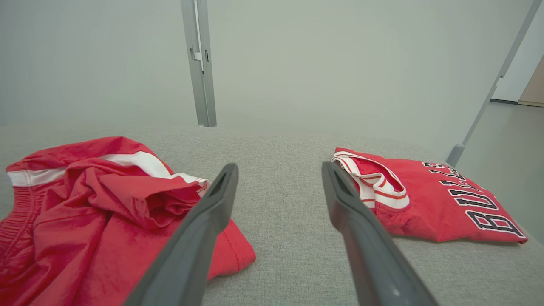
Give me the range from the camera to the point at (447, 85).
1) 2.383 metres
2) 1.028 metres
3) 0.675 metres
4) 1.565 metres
3

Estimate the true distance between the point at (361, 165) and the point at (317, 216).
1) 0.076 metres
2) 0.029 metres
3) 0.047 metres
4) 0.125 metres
4

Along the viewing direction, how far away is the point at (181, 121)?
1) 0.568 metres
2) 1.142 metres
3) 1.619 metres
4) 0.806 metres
4

